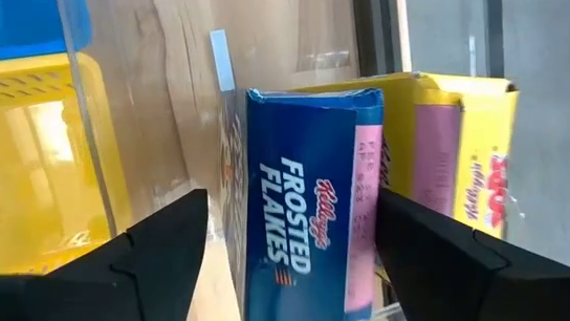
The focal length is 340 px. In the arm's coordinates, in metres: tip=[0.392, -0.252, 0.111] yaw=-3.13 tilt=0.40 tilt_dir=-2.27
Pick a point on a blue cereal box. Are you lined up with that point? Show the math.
Blue cereal box: pixel (308, 213)
Going straight down, the gripper lands at: (296, 207)
Offset right in the picture ≈ -0.002 m
Offset up in the picture ≈ 0.002 m
Picture right, in the arm's axes = (cos(yaw), sin(yaw)) = (cos(-3.13), sin(-3.13)) = (-1.000, -0.012)
Picture up, in the arm's axes = (-sin(yaw), cos(yaw)) = (0.012, -1.000)
Move = offset right × picture right + offset up × picture up = -0.002 × (-1.000, -0.012) + 0.002 × (0.012, -1.000) = (0.002, -0.002) m
Target = tip + move = (0.392, -0.252) + (0.002, -0.002) = (0.394, -0.254) m
Distance to move = √(0.002² + (-0.002)²) = 0.003 m
Lined up (within 0.02 m)? 0.003 < 0.02, so yes
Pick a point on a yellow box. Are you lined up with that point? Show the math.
Yellow box: pixel (455, 161)
Going straight down, the gripper lands at: (296, 207)
Offset right in the picture ≈ 0.046 m
Offset up in the picture ≈ 0.015 m
Picture right, in the arm's axes = (cos(yaw), sin(yaw)) = (cos(-3.13), sin(-3.13)) = (-1.000, -0.012)
Picture up, in the arm's axes = (-sin(yaw), cos(yaw)) = (0.012, -1.000)
Move = offset right × picture right + offset up × picture up = 0.046 × (-1.000, -0.012) + 0.015 × (0.012, -1.000) = (-0.046, -0.016) m
Target = tip + move = (0.392, -0.252) + (-0.046, -0.016) = (0.346, -0.268) m
Distance to move = √((-0.046)² + (-0.016)²) = 0.049 m
Lined up (within 0.02 m)? 0.049 ≥ 0.02, so no
